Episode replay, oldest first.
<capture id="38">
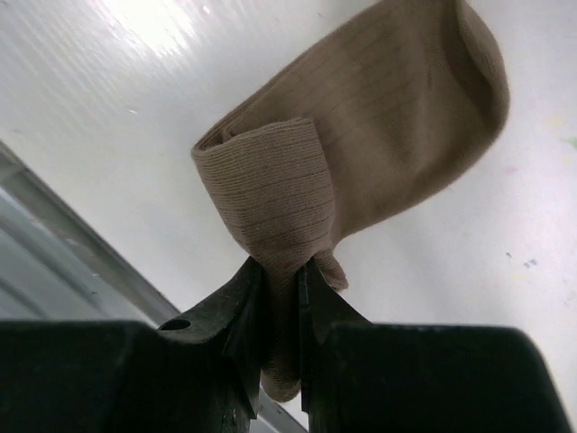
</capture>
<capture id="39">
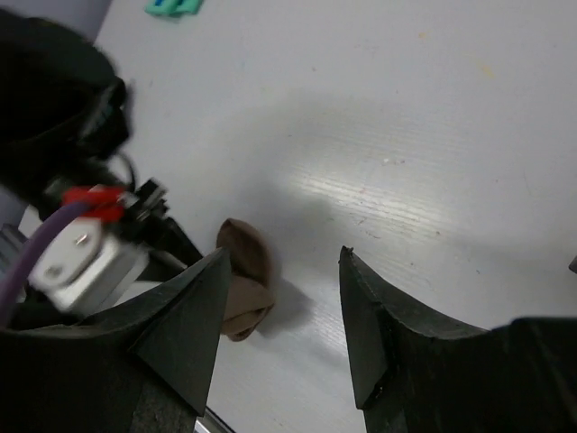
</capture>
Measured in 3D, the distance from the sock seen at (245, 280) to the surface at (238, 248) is 3.5 centimeters.
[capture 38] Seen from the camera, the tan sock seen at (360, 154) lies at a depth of 14.3 centimeters.
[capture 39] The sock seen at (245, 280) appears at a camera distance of 31.2 centimeters.
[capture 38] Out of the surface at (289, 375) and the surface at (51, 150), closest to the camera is the surface at (289, 375).
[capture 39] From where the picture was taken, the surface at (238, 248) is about 33.2 centimeters away.
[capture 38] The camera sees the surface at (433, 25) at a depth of 12.7 centimeters.
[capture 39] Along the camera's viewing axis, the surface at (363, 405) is 9.2 centimeters out.
